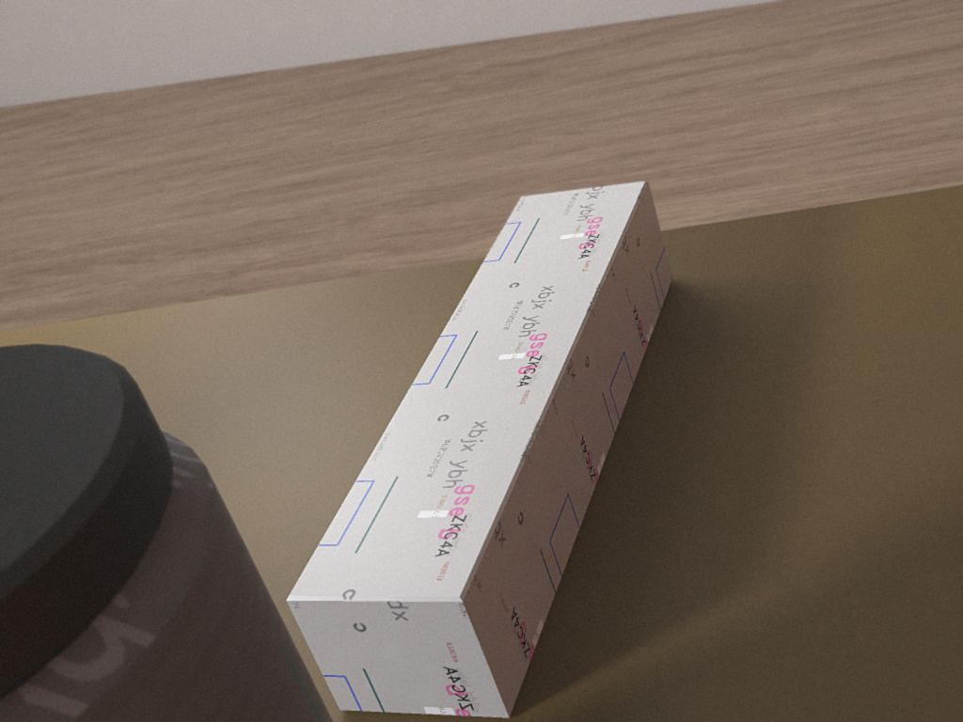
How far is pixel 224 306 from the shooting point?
1.855ft

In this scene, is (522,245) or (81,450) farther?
(522,245)

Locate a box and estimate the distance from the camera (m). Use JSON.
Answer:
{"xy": [488, 464], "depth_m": 0.344}

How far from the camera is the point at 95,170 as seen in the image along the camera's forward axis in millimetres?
2906

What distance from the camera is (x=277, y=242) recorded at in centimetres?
229.5

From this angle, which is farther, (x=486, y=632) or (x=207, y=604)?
(x=486, y=632)

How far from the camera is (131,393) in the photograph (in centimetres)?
19.7

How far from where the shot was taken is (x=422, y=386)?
0.386m

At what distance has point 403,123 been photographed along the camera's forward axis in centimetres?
259.5

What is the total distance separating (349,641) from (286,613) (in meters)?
0.062

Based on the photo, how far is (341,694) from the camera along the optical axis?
1.109 feet

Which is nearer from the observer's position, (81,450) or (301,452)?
(81,450)

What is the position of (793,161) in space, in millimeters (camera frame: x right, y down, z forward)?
(457, -293, 1988)

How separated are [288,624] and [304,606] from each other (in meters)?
0.059

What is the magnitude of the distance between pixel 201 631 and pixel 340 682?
15.4 cm

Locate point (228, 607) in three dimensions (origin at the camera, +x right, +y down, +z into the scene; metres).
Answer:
(-0.036, 0.035, 0.195)

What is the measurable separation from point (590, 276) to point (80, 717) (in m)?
0.265

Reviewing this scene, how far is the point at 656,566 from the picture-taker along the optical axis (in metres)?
0.354
